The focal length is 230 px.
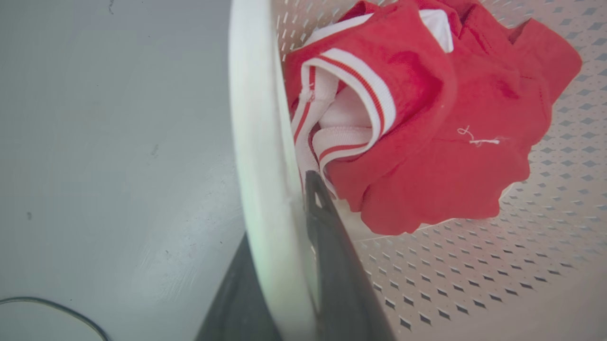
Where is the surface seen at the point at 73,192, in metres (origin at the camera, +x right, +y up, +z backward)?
(-0.416, -0.055, -0.404)

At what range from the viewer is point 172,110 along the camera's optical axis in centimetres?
43.1

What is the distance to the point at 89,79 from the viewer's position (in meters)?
0.415

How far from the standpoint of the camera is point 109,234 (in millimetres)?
395

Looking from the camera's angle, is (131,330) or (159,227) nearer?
(131,330)

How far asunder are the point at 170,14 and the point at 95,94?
20.5cm

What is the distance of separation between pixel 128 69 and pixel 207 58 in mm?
148

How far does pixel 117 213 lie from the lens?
40.7 cm

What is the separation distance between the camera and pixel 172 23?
0.432 m

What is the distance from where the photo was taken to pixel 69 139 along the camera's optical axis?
0.408 m

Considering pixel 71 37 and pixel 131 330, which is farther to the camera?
pixel 71 37

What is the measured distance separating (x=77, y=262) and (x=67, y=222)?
0.094m

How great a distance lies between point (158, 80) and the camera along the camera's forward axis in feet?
1.407

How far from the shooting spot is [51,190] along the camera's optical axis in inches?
15.76

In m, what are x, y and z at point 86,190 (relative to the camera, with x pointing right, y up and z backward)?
(-0.393, -0.049, -0.407)

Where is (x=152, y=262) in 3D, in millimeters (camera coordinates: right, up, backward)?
(-225, -150, -342)

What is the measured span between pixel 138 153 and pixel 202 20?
281 millimetres

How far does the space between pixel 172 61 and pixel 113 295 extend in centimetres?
40.7

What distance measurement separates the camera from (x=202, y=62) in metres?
0.438

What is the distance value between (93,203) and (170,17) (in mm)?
376
